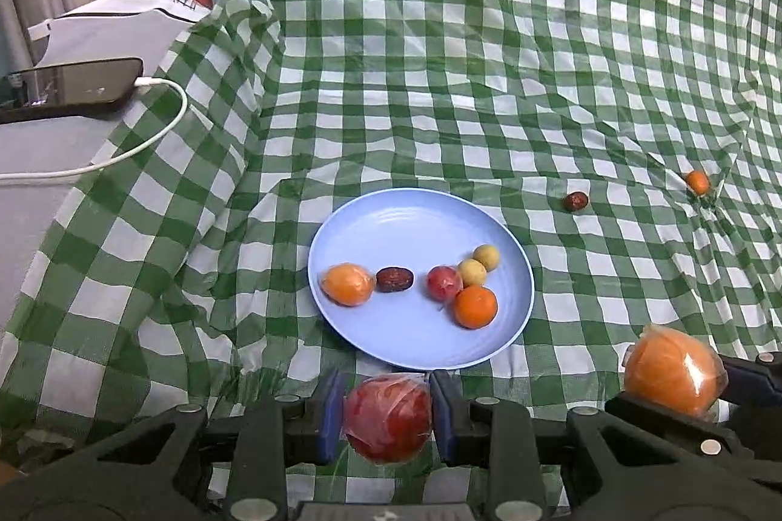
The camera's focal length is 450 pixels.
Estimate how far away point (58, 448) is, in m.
0.21
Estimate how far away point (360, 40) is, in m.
0.61
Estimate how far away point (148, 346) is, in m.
0.24
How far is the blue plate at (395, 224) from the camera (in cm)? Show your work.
Real size ≈ 20.0 cm
Opposite edges: (308, 279), (533, 279)
Size in pixels = 533 − 308 = 225 px
Distance from the camera = focal length × real size / size in pixels = 450 × 20.0 / 225 = 40.0 cm
